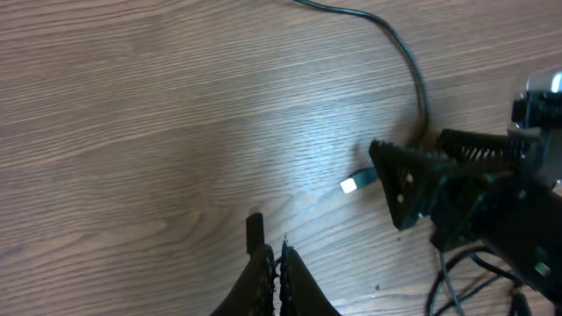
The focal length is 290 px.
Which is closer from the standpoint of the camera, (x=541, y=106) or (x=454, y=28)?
(x=541, y=106)

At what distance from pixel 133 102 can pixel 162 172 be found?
3.10 inches

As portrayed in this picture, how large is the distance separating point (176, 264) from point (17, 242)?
16.2cm

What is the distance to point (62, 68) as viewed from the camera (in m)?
0.290

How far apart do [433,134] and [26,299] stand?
1.497ft

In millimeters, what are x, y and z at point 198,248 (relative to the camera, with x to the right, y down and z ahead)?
(-87, 94, 296)

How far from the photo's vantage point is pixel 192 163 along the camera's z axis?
0.295 metres

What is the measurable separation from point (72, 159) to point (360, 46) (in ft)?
1.056

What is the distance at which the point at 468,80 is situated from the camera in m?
0.307

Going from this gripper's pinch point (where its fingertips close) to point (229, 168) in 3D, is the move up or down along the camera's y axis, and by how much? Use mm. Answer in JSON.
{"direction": "up", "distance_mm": 23}

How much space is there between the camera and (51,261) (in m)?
0.290

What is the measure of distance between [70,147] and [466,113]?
0.419 metres

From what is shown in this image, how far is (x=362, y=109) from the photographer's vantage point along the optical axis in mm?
302

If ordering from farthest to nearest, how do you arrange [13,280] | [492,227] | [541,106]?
[13,280] → [492,227] → [541,106]

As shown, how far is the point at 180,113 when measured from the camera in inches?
11.61

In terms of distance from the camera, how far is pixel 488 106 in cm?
30.8

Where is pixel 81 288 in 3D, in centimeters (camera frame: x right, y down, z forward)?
(-20.7, 13.4, 29.1)

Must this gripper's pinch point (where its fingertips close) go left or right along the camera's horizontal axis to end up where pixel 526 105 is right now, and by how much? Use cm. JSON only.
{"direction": "right", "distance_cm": 15.1}

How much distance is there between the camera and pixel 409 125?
0.999ft

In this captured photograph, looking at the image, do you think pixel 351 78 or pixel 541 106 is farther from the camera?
pixel 351 78

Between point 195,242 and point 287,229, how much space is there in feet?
0.317

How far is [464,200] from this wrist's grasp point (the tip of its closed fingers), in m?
0.151

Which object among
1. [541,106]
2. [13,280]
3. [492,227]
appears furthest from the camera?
[13,280]

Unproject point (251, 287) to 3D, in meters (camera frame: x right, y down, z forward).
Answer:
(-0.007, 0.029, 0.065)

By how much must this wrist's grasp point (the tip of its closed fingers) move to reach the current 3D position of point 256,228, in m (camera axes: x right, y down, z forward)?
(-0.025, 0.040, 0.202)

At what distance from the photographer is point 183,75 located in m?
0.295
